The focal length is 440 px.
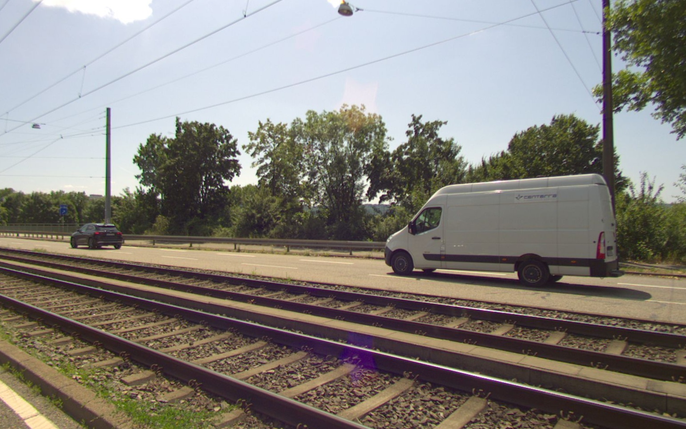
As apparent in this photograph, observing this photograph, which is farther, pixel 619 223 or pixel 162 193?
pixel 162 193

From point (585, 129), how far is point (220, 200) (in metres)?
31.6

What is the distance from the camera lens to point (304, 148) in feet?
106

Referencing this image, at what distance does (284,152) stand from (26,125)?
20139 mm

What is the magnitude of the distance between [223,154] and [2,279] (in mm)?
28217

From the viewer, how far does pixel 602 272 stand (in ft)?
34.8

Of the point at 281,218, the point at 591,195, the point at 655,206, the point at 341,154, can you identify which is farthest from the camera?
the point at 281,218

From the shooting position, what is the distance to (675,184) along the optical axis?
1003 cm

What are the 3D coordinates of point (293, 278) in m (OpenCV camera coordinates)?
(-1.42, 1.74, 12.31)

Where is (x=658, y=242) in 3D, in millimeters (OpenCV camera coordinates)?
(6667, 573, 10010)

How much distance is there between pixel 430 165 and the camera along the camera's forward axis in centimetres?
3014

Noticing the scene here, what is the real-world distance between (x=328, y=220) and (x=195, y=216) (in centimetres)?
1200

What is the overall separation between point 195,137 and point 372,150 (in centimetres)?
1513

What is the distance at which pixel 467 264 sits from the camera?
1247 centimetres

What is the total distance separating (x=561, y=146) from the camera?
123 ft

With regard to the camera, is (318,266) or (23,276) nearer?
(23,276)

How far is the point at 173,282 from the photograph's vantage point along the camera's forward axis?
11123 mm

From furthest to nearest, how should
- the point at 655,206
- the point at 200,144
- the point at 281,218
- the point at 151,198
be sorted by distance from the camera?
the point at 151,198, the point at 200,144, the point at 281,218, the point at 655,206

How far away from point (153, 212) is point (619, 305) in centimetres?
4321

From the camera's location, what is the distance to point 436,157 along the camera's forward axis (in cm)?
3261

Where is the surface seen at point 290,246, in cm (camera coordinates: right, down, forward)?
(-291, 170, 2431)

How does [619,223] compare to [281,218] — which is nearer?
[619,223]

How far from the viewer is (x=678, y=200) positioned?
391 inches
